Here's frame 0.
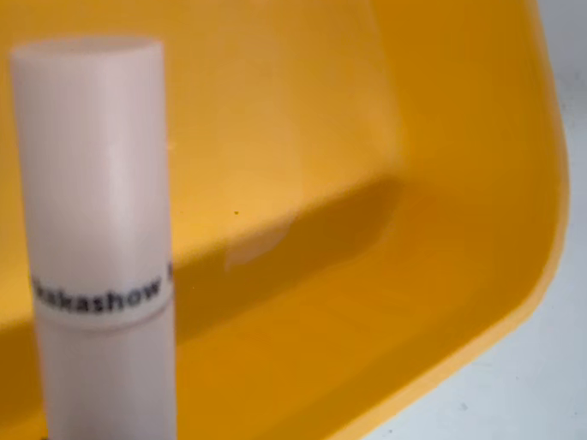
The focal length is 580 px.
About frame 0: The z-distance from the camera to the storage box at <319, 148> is 24.3 cm.
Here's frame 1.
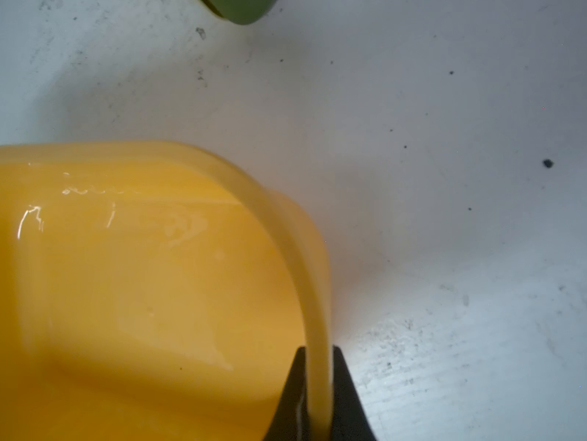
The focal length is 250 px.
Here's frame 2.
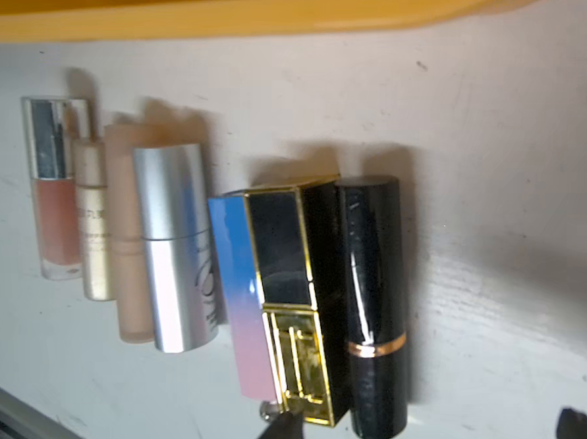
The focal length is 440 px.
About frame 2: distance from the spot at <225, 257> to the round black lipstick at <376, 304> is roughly 5.7 cm
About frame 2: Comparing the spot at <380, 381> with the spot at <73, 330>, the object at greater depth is the spot at <73, 330>.
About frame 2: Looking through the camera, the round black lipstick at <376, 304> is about 13.5 cm away.
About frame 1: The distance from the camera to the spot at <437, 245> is 11.5 cm.
